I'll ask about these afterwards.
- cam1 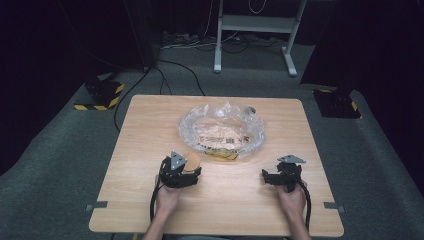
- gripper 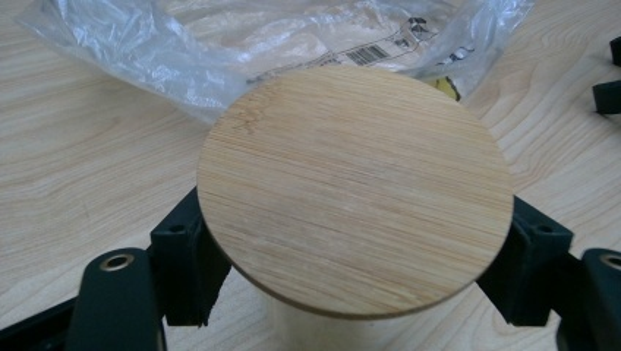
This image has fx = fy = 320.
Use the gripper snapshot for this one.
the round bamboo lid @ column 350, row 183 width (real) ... 2.7 inches
